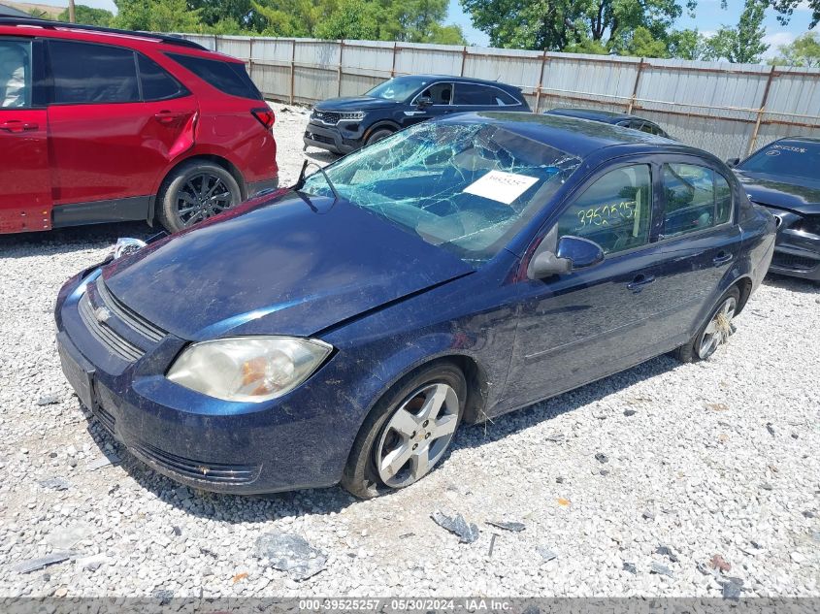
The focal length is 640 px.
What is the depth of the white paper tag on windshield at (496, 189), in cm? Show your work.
Edges: (463, 192), (539, 178)
Real size ≈ 41.6 cm
Apparent size = √((539 - 463)² + (192 - 178)²) = 77 px
Depth = focal length × real size / apparent size = 640 × 41.6 / 77 = 345.8 cm
